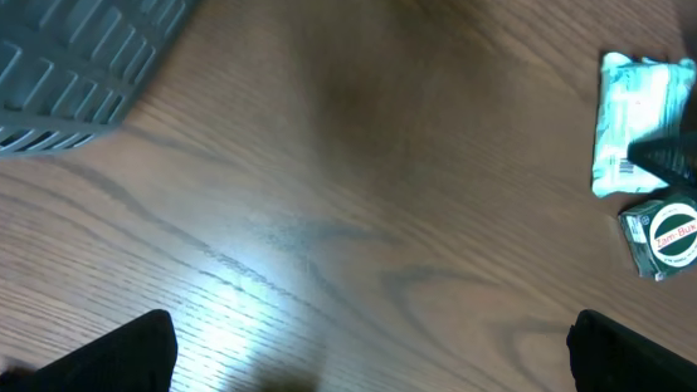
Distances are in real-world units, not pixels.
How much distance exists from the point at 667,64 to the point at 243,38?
36.7cm

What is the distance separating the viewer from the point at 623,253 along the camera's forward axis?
36.1 cm

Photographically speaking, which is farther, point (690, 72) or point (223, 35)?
point (690, 72)

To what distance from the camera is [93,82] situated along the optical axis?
0.760 feet

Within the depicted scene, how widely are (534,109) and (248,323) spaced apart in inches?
11.84

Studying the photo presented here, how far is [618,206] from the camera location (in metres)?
0.359

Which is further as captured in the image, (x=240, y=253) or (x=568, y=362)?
(x=568, y=362)

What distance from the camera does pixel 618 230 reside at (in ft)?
1.182

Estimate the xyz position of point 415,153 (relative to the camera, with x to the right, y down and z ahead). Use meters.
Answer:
(0.056, -0.035, 0.339)

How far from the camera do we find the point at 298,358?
0.335m

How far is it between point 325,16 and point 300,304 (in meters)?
0.234

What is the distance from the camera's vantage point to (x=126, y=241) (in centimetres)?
32.0

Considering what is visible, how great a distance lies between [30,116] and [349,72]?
21.1cm

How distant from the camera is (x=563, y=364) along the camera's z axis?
1.176 ft

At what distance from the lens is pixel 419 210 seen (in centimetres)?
34.1

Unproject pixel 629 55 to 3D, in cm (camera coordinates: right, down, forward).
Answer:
(25.8, -12.9, 35.7)
